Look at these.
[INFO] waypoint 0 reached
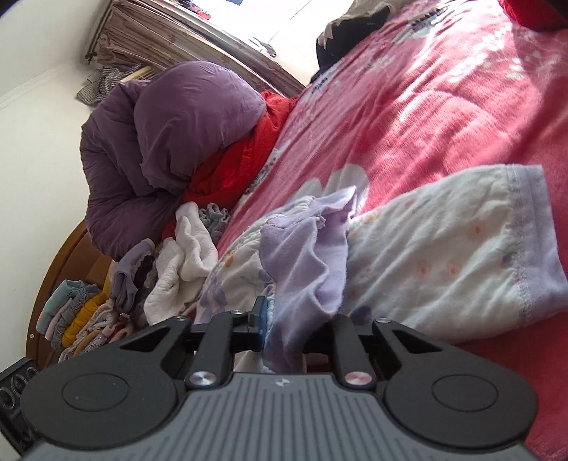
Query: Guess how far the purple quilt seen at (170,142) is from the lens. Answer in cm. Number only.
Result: 65.2
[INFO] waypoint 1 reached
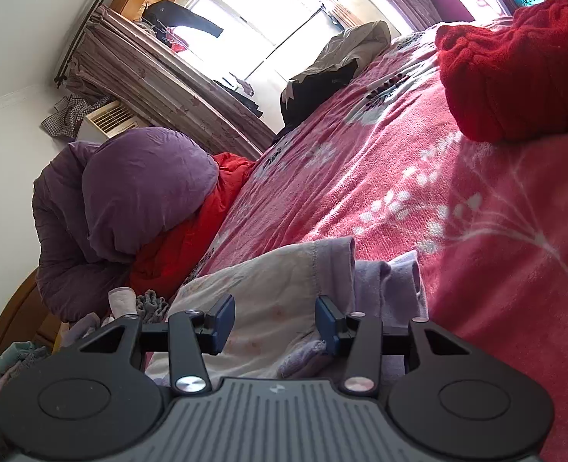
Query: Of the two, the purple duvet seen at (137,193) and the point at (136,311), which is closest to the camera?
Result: point at (136,311)
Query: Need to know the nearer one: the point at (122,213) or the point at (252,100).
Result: point at (122,213)
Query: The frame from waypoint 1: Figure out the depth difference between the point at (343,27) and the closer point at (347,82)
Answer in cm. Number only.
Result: 177.4
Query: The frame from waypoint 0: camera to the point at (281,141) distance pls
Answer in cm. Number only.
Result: 72.5
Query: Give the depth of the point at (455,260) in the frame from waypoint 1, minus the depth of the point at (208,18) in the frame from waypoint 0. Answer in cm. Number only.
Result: -200.3
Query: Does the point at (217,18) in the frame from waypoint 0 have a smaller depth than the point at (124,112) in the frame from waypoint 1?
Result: No.
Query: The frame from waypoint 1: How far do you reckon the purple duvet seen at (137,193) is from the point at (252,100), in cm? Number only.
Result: 286.0
